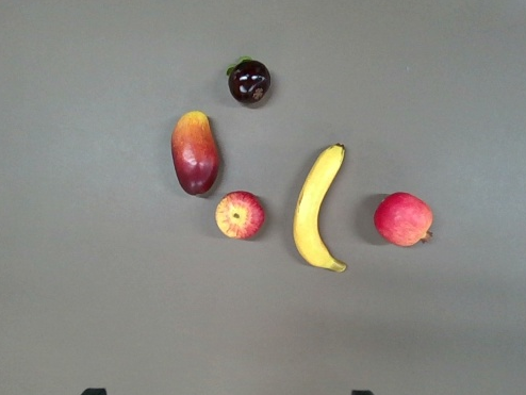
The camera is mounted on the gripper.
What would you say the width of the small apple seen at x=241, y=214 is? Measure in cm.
7
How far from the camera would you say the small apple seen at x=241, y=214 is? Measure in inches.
23
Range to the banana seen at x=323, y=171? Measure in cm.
60
